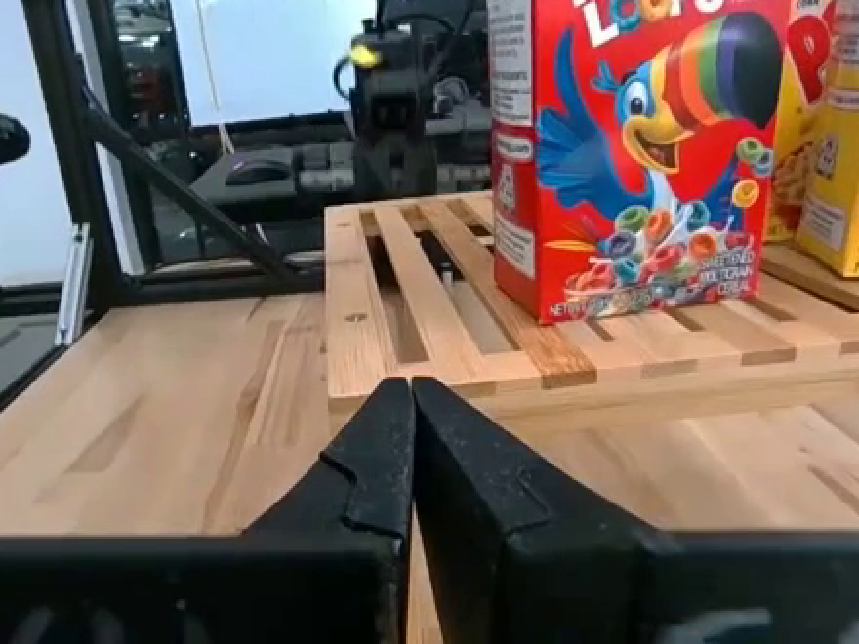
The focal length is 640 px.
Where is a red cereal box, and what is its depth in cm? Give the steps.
Pixel: (637, 22)
Endpoints: (494, 131), (772, 131)
Size in the image = 772 - 494 = 278 px
Physical size: about 8.0 cm
Distance from the camera = focal length * physical size / size in the image = 640 * 8.0 / 278 = 18.4 cm
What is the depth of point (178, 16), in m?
3.270
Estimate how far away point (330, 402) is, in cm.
17.2
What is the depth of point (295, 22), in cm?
323.6
